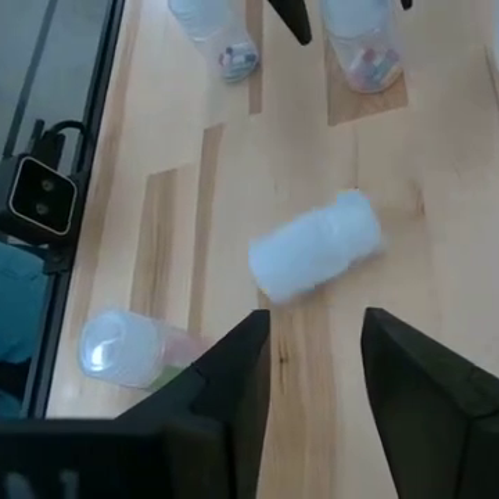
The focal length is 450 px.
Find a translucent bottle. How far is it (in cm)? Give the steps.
Position in the image: (358, 20)
Opposite edges: (334, 49), (394, 38)
Size in pixels = sqrt((394 - 334)^2 + (49 - 38)^2) = 61 px
True size: about 3.1 cm
Depth = focal length * true size / size in pixels = 450 * 3.1 / 61 = 22.9 cm
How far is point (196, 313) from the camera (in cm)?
25.2
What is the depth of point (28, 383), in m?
0.284
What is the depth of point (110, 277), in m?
0.289
